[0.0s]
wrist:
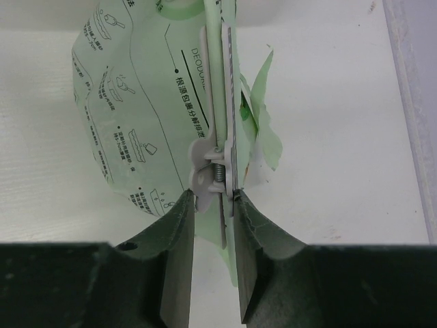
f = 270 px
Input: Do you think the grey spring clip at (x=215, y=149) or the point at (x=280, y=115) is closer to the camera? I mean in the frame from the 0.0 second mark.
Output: the grey spring clip at (x=215, y=149)
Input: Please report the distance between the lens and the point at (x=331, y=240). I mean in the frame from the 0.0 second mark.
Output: 16.1 inches
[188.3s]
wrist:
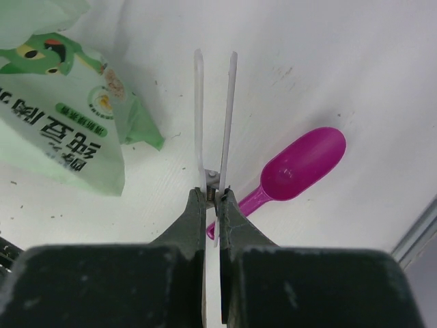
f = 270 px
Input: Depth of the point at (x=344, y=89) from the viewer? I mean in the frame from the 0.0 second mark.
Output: 17.5 inches
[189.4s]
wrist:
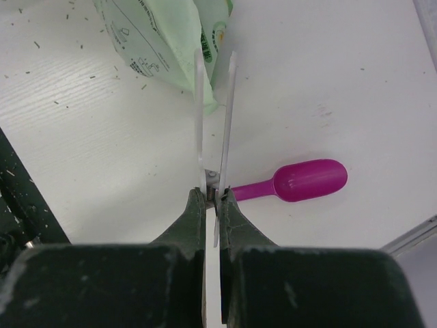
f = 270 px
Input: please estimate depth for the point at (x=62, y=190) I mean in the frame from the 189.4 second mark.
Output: 15.6 inches
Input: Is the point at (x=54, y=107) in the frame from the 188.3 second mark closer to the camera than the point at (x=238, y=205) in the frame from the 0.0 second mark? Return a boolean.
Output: false
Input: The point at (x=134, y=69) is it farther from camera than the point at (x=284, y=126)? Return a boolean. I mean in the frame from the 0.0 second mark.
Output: false
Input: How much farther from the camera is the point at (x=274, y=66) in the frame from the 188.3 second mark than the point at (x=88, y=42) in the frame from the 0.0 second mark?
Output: 7.7 inches
